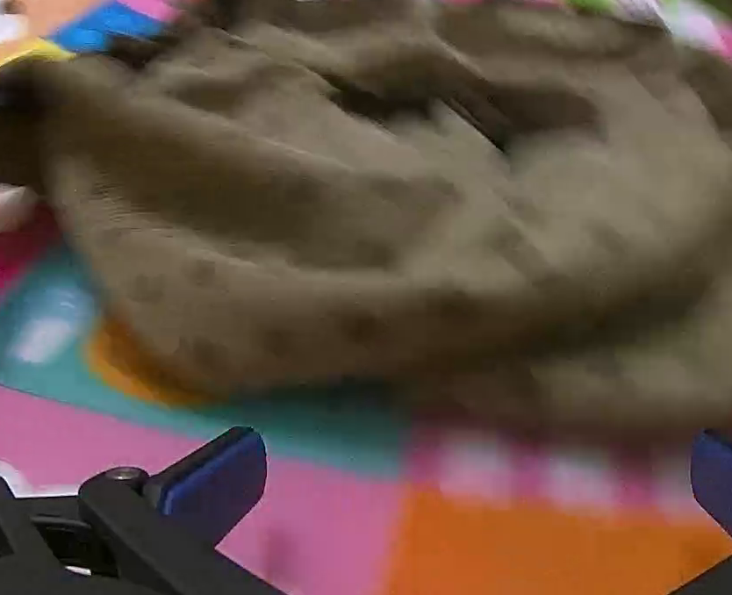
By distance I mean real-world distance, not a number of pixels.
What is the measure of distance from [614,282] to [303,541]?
0.12 meters

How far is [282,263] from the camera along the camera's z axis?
8.36 inches

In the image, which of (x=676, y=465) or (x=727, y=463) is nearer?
(x=727, y=463)

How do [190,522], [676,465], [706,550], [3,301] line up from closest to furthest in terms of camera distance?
[190,522] → [706,550] → [676,465] → [3,301]

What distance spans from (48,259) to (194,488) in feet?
0.73

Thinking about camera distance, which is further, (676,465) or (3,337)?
(3,337)

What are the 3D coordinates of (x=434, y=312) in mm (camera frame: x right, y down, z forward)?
(19, 4, 187)

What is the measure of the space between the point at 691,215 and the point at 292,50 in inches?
10.12

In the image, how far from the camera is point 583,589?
6.03 inches

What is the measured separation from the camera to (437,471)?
190mm

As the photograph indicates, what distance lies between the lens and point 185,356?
20.9 centimetres

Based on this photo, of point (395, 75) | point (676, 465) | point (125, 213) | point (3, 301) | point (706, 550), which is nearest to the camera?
point (706, 550)

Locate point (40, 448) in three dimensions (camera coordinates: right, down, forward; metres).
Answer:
(-0.113, 0.050, 0.202)

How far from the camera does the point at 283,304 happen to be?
0.649ft

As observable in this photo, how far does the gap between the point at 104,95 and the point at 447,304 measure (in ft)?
0.49

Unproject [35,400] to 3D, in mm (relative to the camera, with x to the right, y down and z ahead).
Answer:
(-123, 37, 220)

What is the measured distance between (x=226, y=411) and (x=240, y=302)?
0.04 m

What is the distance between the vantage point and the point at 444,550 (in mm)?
169

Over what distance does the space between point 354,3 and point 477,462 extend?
0.39 m

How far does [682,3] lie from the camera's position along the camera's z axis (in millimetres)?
818

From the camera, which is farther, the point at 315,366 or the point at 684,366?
the point at 315,366

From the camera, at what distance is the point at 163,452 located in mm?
202

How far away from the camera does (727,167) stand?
0.20 metres
